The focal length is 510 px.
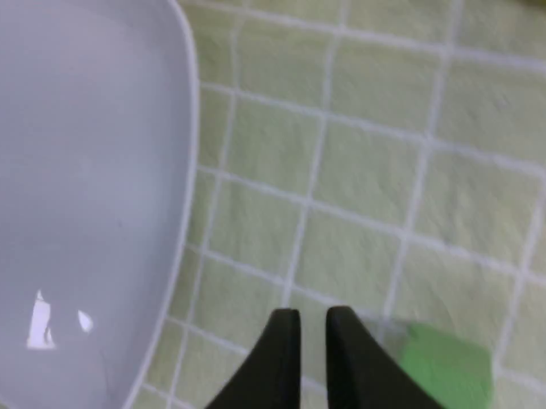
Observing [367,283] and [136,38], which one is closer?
[367,283]

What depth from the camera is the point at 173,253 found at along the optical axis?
0.264 m

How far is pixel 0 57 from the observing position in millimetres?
319

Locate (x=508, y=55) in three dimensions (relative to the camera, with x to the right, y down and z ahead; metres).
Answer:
(0.100, -0.063, 0.217)

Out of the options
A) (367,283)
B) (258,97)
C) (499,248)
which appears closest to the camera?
(499,248)

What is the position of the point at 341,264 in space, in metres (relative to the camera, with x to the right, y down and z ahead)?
(0.033, 0.029, 0.248)

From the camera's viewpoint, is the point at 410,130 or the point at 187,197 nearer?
the point at 410,130

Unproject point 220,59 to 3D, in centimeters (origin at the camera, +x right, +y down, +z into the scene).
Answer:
(-2.7, -7.6, 27.2)

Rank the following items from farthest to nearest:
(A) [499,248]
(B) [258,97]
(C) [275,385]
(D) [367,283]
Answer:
(B) [258,97]
(D) [367,283]
(A) [499,248]
(C) [275,385]

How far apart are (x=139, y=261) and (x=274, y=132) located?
10.4 centimetres

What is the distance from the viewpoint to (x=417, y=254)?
0.766 feet

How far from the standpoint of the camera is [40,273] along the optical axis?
0.315m

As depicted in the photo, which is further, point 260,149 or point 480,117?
point 260,149

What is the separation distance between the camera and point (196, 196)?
0.279 metres

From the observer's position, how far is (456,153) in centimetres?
22.5

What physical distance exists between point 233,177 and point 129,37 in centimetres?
9.4

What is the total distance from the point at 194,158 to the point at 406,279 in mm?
117

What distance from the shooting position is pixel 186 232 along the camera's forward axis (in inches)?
11.06

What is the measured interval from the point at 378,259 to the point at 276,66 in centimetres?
10.8

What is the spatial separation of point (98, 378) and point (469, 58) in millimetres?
256

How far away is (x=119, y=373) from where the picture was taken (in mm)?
287

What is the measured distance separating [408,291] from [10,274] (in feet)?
0.792

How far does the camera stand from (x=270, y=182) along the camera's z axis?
0.262 m
